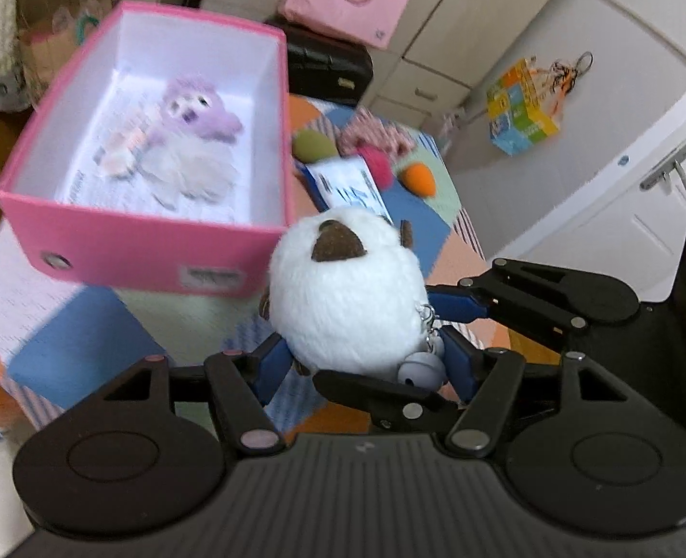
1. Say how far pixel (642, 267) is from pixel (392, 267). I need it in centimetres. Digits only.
147.2
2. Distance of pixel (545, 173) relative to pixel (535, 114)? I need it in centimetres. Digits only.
17.8
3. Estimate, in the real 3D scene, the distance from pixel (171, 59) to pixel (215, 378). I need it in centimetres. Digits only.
41.3
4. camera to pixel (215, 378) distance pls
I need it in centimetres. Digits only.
8.9
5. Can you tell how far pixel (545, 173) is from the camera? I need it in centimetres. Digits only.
89.5
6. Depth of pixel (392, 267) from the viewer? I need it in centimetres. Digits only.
13.8
